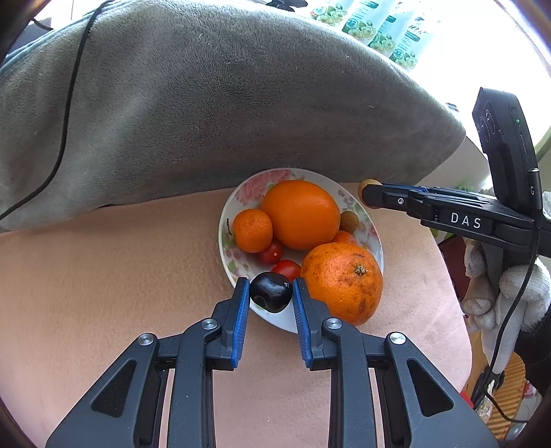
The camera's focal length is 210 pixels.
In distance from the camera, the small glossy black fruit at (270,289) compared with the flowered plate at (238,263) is closer.
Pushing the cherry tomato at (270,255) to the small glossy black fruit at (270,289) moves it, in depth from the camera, closer
